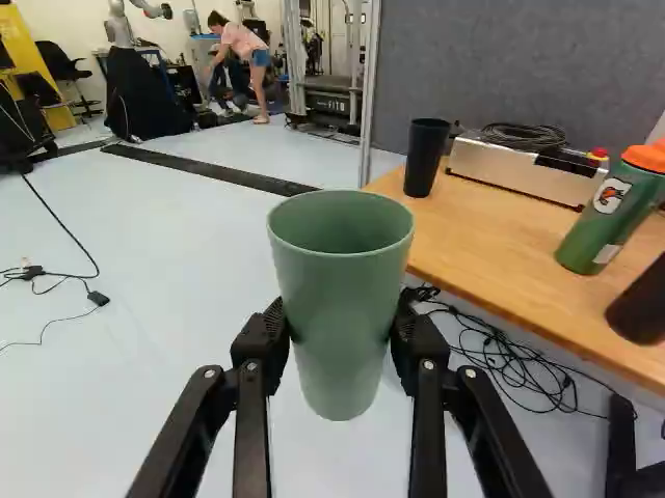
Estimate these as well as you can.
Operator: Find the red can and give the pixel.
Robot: I'd need a view that shows the red can, and this one doesn't.
Operator: Compare the surface at 427,364 with the surface at 357,98: which one is closer to the camera?
Robot: The surface at 427,364 is the nearer one.
Operator: The surface at 164,123 closer than the surface at 499,231? Answer yes or no.
Robot: No.
Operator: Could you estimate how far the floor at 94,406 is from the camera?
Robot: It's roughly 0.864 m from the lens.
